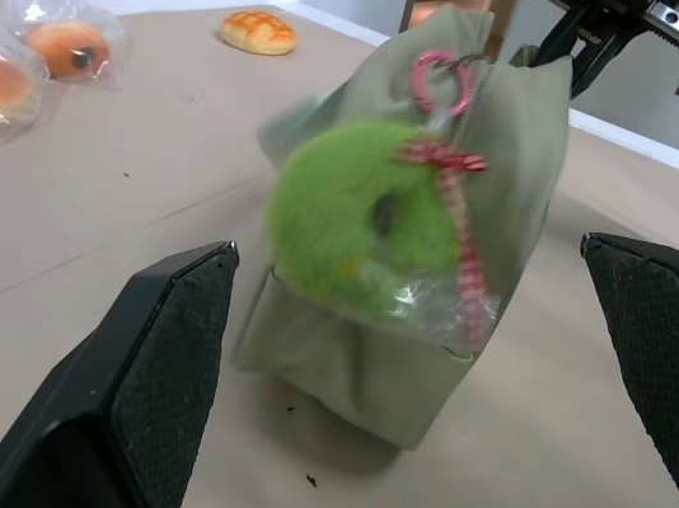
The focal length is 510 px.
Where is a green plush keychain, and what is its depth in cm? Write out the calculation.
Location: (355, 216)
Edges: (269, 214), (462, 196)
Apparent size = √((462 - 269)² + (214 - 196)²) = 194 px
True size ≈ 5.6 cm
Distance = focal length × true size / apparent size = 510 × 5.6 / 194 = 14.7 cm
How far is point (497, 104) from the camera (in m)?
0.157
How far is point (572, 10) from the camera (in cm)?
29.2
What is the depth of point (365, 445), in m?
0.219
